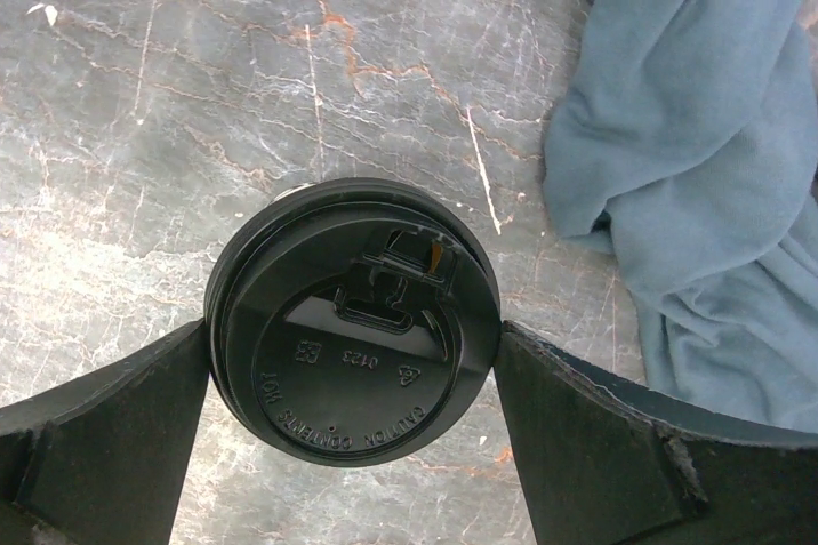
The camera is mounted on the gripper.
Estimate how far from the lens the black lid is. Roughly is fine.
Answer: about 131 millimeters
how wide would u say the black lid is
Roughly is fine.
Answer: about 80 millimeters
